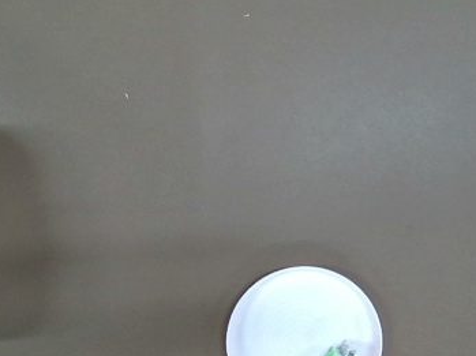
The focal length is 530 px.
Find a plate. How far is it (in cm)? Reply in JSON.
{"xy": [296, 313], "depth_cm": 63.1}
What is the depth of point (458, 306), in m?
0.635
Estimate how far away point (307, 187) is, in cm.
62.4
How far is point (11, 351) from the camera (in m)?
0.642
